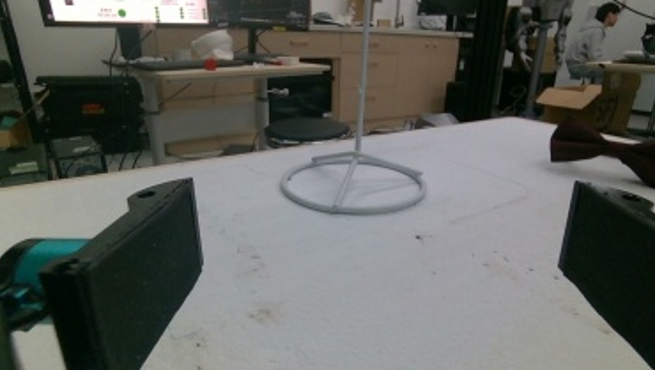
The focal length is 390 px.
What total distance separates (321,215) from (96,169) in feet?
4.972

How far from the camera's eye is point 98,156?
151.9 cm

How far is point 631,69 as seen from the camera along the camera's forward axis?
163.8 cm

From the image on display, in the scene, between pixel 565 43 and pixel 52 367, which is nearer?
pixel 52 367

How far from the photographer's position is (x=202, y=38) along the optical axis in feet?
5.683

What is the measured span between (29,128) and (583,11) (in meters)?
4.330

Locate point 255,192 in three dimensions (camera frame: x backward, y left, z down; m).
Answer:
(-0.352, 0.065, 0.006)

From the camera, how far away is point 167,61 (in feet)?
5.160

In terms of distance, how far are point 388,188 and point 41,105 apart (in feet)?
8.566

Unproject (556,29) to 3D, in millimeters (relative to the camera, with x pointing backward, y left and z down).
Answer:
(-3179, -1972, -1341)

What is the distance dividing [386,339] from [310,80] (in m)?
2.620

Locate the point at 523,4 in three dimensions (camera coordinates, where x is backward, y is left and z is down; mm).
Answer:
(-3085, -1629, -1505)

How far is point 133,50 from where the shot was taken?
1613 mm

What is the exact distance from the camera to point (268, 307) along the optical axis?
0.674 ft

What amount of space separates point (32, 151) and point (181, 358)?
64.26 inches

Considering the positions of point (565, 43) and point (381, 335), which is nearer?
point (381, 335)

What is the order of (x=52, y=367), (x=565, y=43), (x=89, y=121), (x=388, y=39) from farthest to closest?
(x=565, y=43) > (x=388, y=39) > (x=89, y=121) > (x=52, y=367)

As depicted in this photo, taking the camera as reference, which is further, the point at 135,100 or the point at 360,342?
the point at 135,100

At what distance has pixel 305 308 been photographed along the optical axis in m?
0.204

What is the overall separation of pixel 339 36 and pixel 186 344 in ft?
9.226

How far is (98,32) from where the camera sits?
2567 millimetres

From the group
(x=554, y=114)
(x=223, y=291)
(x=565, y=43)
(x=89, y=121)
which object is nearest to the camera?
(x=223, y=291)

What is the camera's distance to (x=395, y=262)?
9.70 inches
